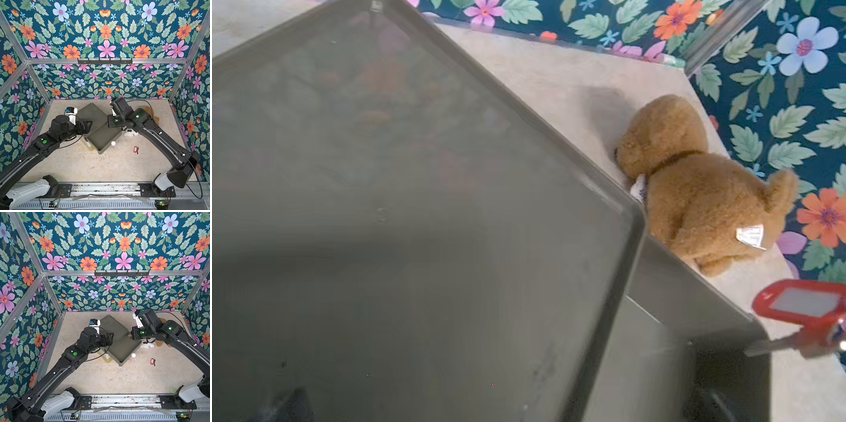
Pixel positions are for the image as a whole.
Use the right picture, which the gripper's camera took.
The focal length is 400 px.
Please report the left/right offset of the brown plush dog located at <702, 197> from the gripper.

Right by 23.1cm.

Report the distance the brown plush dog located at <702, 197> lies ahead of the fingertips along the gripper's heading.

Approx. 34.8cm.

